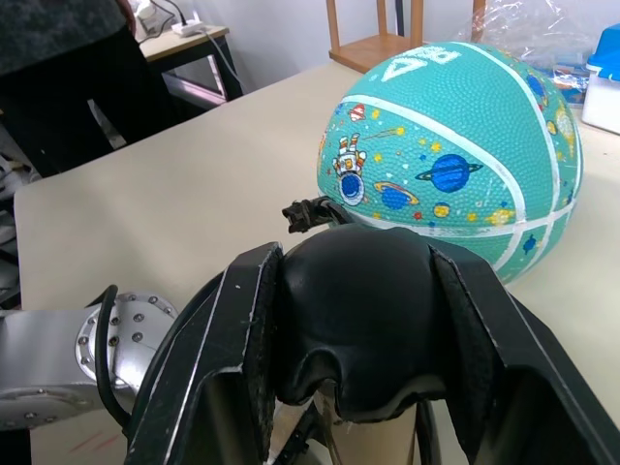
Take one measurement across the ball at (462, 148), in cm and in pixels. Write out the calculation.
Actual size ≈ 14.9 cm
Edge pixels: (342, 99), (577, 196)
Apparent size = √((577 − 342)² + (196 − 99)²) = 254 px
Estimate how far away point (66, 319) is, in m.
0.22
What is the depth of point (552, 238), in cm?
22.1
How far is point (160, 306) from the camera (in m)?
0.23
